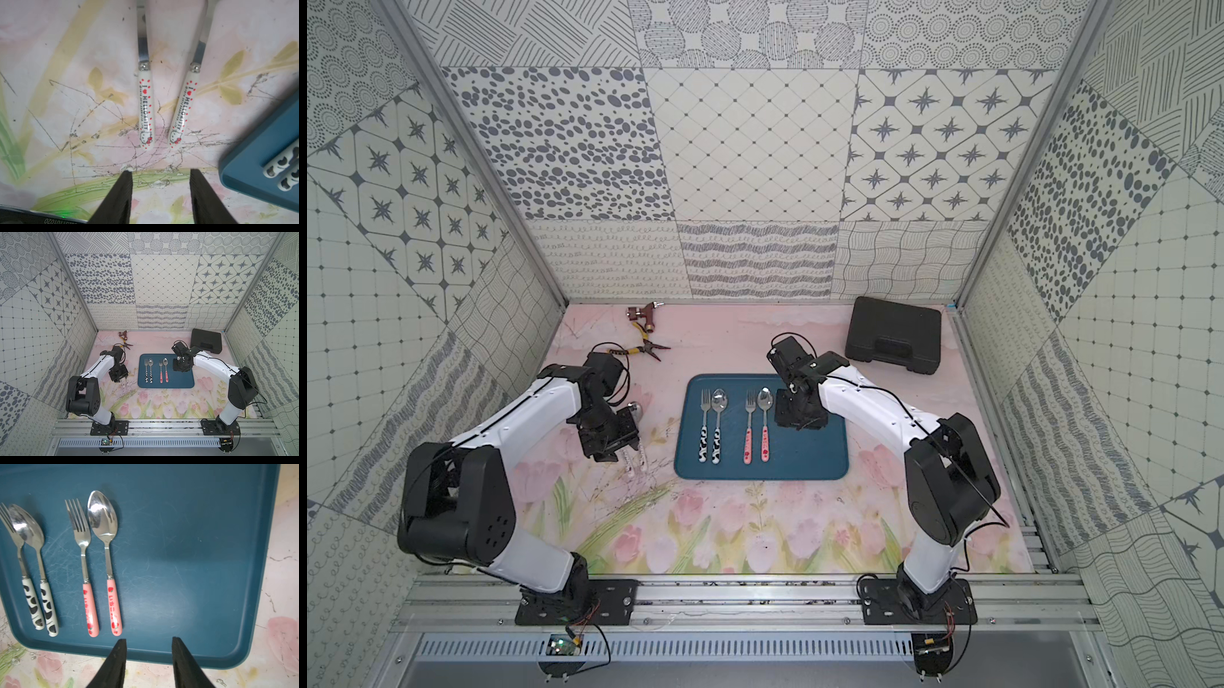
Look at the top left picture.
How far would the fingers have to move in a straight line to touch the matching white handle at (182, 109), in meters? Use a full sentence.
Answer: Measured from the fingertips, the matching white handle at (182, 109) is 0.053 meters away.
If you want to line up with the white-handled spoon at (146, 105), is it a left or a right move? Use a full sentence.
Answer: To line up with the white-handled spoon at (146, 105), the gripper must shift left.
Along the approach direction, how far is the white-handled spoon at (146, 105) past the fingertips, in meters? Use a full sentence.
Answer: Along where the gripper points, the separation between its tips and the white-handled spoon at (146, 105) is 0.042 meters.
